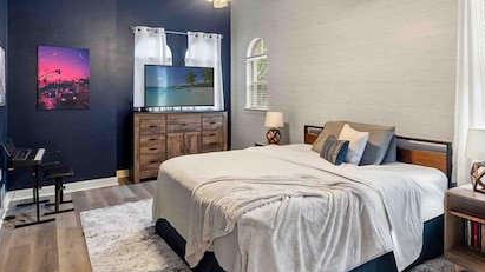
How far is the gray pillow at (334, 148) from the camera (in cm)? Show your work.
Opposite edges: (322, 146), (347, 154)
Real size ≈ 26.1 cm
Size in the image = √((347 − 322)² + (154 − 146)²) = 26 px
Focal length ≈ 340 px
Depth = focal length × real size ÷ size in the image = 340 × 26.1 ÷ 26 = 341.3 cm
